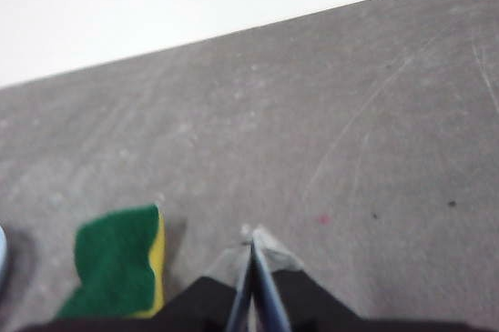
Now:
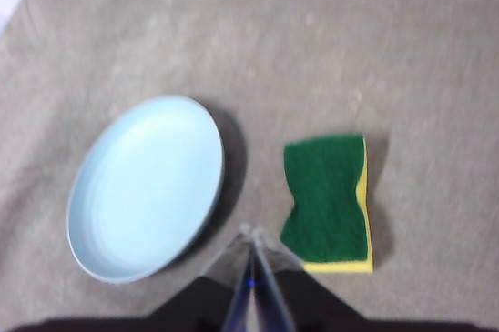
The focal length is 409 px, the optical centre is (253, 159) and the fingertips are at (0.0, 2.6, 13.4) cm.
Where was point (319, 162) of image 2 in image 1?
[111, 231]
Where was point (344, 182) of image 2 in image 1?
[136, 246]
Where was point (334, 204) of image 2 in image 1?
[123, 266]
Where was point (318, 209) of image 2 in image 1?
[105, 273]
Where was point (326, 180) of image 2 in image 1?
[117, 246]
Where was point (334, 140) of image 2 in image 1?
[129, 213]
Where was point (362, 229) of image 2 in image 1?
[151, 286]
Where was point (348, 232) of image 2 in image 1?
[135, 289]
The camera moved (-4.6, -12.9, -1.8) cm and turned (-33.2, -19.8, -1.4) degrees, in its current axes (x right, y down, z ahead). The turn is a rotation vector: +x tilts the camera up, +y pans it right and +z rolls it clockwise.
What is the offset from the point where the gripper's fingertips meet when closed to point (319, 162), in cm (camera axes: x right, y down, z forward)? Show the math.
Match in image 1: (111, 231)
Lens distortion: small
Corrected for the turn = (111, 231) rotated by (33.2, 19.8, 1.4) degrees = (258, -18)
Disparity in y = -18 - 162 = -180 px
Pixels from centre = -18 - 159 = -177 px
Depth = (focal length * move down - pixels from centre * move ahead) / disparity = (409 * (-12.9) - (-177) * (-1.8)) / (-180) = (-5276.1 - 318.6) / (-180) = -5594.7 / (-180) = 31.1 cm
Right of the camera = (x - centre x) * depth / focal length = (319 - 253) * 31.1 / 409 = 5.0 cm
Down from the camera = (y - centre y) * depth / focal length = (162 - 159) * 31.1 / 409 = 0.2 cm
Offset = (right, down, depth) - fingertips = (5.0, 0.2, 31.1) - (0.0, 2.6, 13.4) = (5.0, -2.4, 17.7) cm
Between the fingers? no
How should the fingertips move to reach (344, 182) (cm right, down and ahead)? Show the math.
Match in image 1: (136, 246)
Lens distortion: small
Corrected for the turn = (136, 246) rotated by (33.2, 19.8, 1.4) degrees = (283, -2)
Disparity in y = -2 - 182 = -184 px
Pixels from centre = -2 - 159 = -161 px
Depth = (focal length * move down - pixels from centre * move ahead) / disparity = (409 * (-12.9) - (-161) * (-1.8)) / (-184) = (-5276.1 - 289.8) / (-184) = -5565.9 / (-184) = 30.2 cm
Right of the camera = (x - centre x) * depth / focal length = (344 - 253) * 30.2 / 409 = 6.7 cm
Down from the camera = (y - centre y) * depth / focal length = (182 - 159) * 30.2 / 409 = 1.7 cm
Offset = (right, down, depth) - fingertips = (6.7, 1.7, 30.2) - (0.0, 2.6, 13.4) = (6.7, -0.9, 16.8) cm
Between the fingers? no
